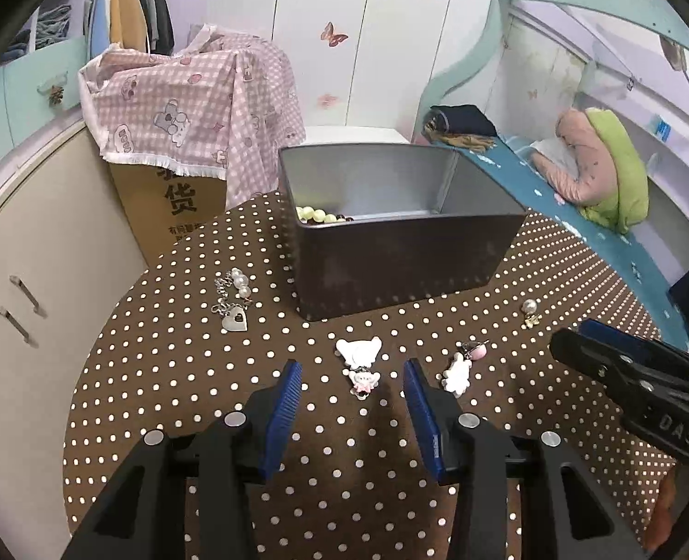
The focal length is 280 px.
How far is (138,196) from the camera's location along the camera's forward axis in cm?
67.1

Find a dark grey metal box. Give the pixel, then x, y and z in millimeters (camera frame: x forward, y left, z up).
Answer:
[400, 258], at (146, -29, 11)

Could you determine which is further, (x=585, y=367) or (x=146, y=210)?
(x=146, y=210)

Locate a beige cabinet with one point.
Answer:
(46,243)

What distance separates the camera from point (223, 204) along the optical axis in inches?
30.01

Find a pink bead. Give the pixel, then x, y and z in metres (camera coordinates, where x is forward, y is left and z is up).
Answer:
(478, 353), at (0.153, -0.080, -0.043)

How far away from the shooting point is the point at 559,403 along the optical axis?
0.134m

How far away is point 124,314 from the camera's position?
0.503 ft

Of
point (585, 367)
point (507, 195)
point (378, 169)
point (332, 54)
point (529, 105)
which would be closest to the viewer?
point (585, 367)

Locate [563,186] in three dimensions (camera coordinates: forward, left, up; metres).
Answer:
(1.050, -1.073, 0.486)

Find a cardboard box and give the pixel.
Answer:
(169,207)

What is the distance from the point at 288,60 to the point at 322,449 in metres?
1.325

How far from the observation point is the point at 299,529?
0.089 m

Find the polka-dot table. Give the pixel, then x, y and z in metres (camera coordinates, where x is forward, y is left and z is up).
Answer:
[307, 469], at (0.110, 0.018, -0.087)

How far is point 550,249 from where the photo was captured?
245 mm

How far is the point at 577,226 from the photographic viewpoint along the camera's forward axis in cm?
90.2

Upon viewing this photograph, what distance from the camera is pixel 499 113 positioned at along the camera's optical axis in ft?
4.355

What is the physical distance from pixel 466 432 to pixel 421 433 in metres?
0.019

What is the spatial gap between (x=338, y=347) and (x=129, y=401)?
12.8 cm

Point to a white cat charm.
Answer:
(360, 360)

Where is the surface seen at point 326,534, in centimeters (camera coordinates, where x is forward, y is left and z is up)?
(8.8, 1.0, -11.2)

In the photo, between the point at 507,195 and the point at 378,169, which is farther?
the point at 378,169

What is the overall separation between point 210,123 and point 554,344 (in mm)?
712
